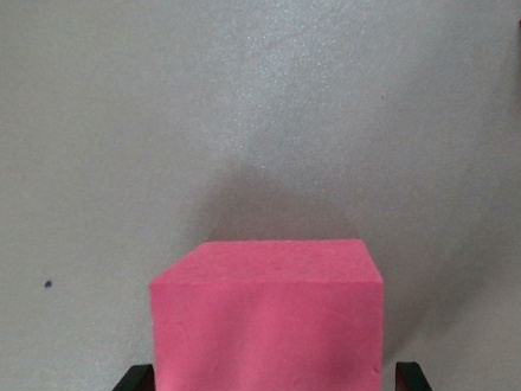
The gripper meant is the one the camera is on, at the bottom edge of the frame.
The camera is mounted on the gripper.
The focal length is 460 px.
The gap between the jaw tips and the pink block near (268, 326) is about 0.057 m.
